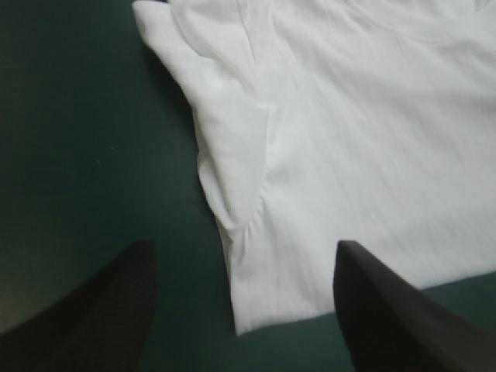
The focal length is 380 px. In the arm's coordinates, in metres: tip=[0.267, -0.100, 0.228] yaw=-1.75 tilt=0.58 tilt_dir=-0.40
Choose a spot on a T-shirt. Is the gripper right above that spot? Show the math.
T-shirt: pixel (345, 112)
Going straight down, the gripper lands at: (217, 255)
Error right in the image: about 0.102 m
Error up in the image: about 0.107 m
Image right, in the arm's axes = (cos(yaw), sin(yaw)) = (cos(-1.75), sin(-1.75)) = (-0.178, -0.984)
Image up, in the arm's axes = (-sin(yaw), cos(yaw)) = (0.984, -0.178)
Move = error right * image right + error up * image up = 0.102 * (-0.178, -0.984) + 0.107 * (0.984, -0.178) = (0.087, -0.119) m
New position = tip + move = (0.267, -0.100) + (0.087, -0.119) = (0.354, -0.219) m
Distance to move = sqrt(0.087^2 + (-0.119)^2) = 0.147 m
Lined up (within 0.02 m)? 0.147 >= 0.02, so no
